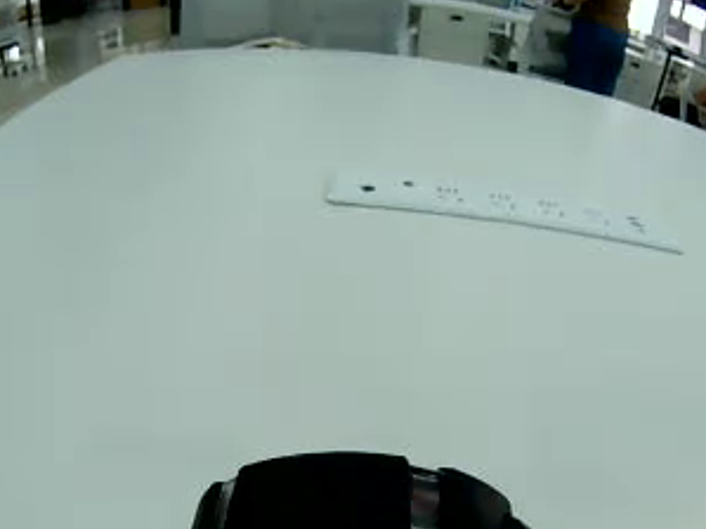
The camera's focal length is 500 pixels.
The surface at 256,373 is 0 millimetres above the work surface.
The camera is 168 millimetres above the work surface.
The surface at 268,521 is 86 millimetres above the work surface.
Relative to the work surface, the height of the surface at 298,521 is 87 millimetres.
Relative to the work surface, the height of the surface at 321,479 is 89 millimetres.
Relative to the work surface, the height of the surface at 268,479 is 86 millimetres.
